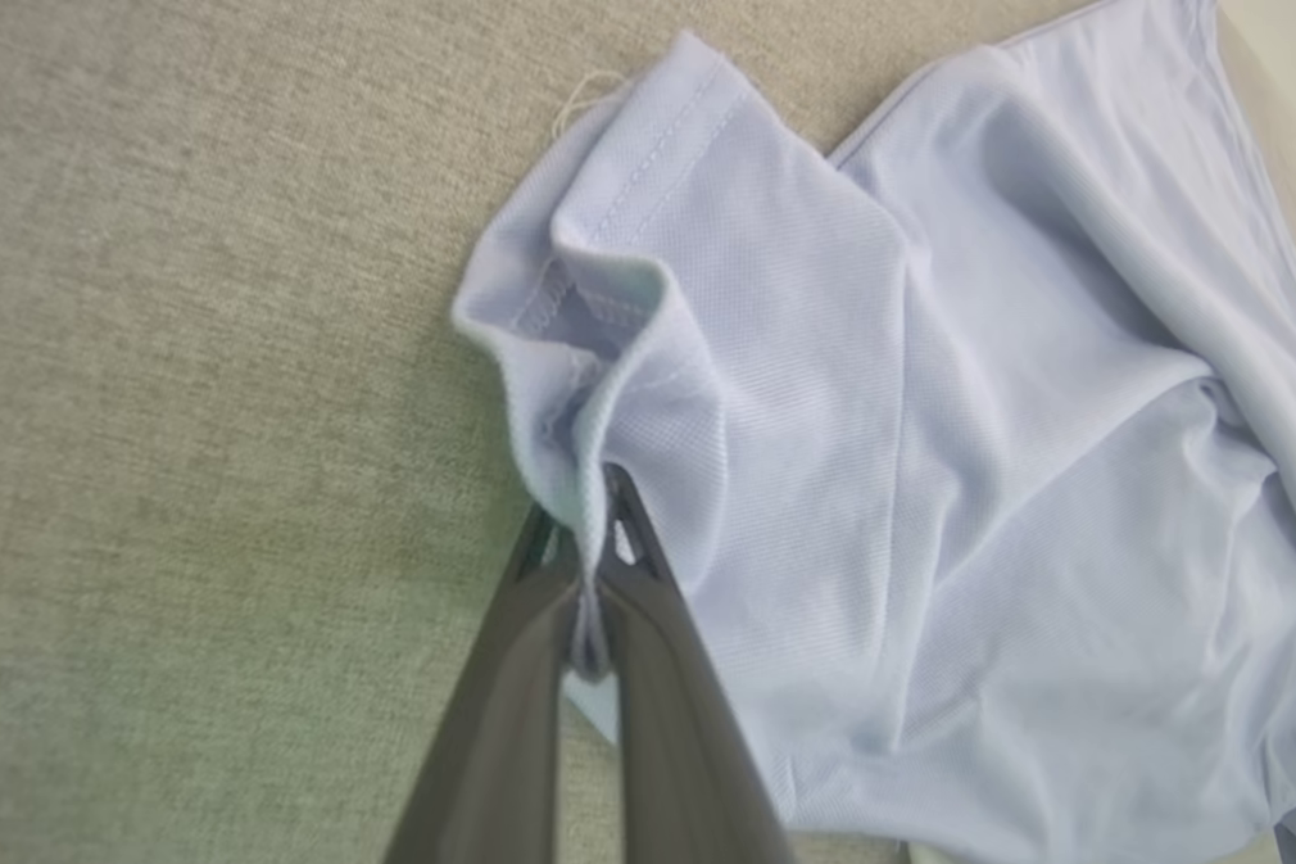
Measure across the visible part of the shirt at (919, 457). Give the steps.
Real span ~ 20.0 cm
Opposite edges: (915, 75), (925, 844)
Span in pixels = sqrt((925 - 915)**2 + (844 - 75)**2) = 769 px
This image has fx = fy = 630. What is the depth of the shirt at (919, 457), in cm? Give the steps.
Depth = focal length * real span / span in pixels = 630 * 20.0 / 769 = 16.4 cm
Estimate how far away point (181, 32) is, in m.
0.10
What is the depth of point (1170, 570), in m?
0.20
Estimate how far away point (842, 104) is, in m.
0.15
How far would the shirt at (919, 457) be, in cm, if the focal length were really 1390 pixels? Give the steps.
Depth = focal length * real span / span in pixels = 1390 * 20.0 / 769 = 36.2 cm
